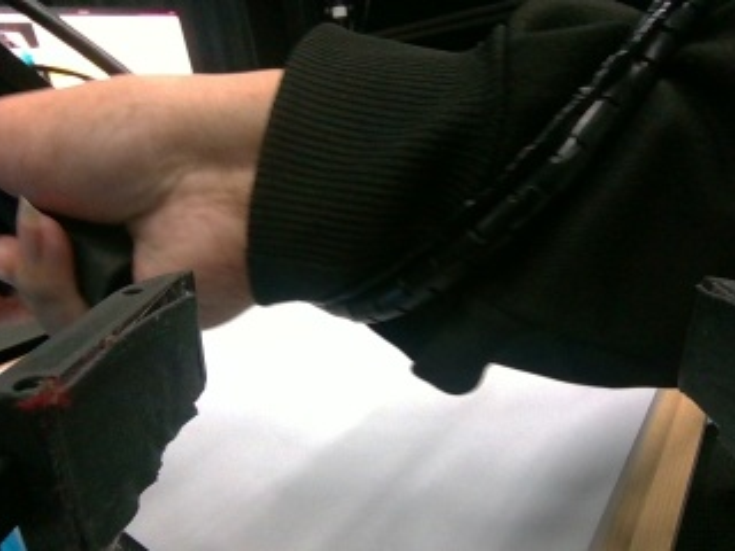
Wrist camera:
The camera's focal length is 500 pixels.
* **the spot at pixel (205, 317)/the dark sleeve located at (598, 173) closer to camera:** dark sleeve located at (598, 173)
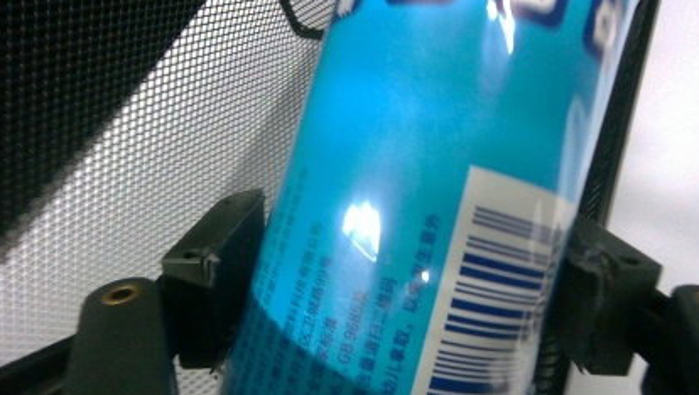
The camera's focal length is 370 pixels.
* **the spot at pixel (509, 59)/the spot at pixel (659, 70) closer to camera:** spot at pixel (509, 59)
